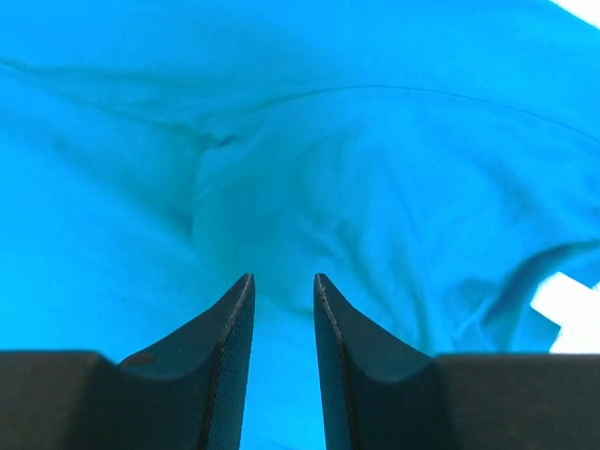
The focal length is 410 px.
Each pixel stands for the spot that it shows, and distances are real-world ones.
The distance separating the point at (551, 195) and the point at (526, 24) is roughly 8 centimeters.
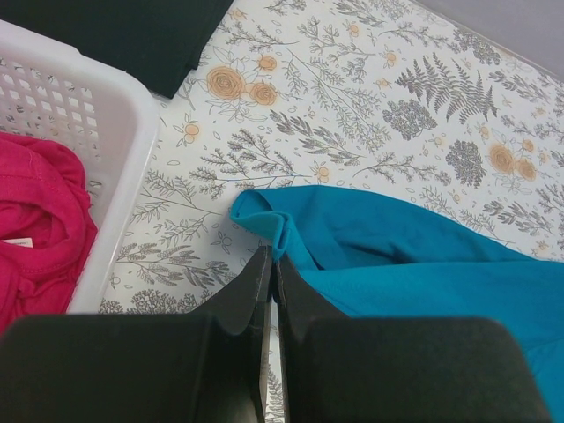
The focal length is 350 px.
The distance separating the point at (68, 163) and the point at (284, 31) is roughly 27 centimeters.
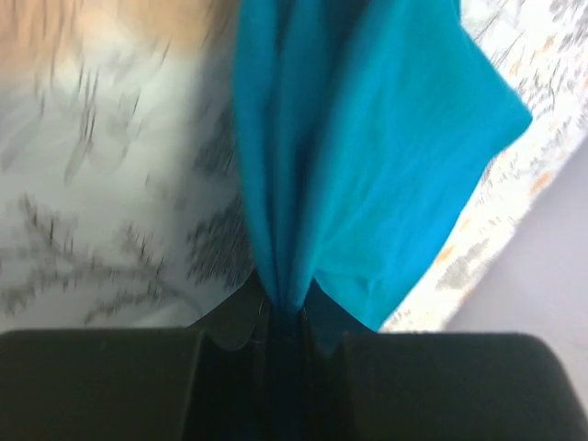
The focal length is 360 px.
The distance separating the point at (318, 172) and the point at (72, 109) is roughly 7 centimeters.
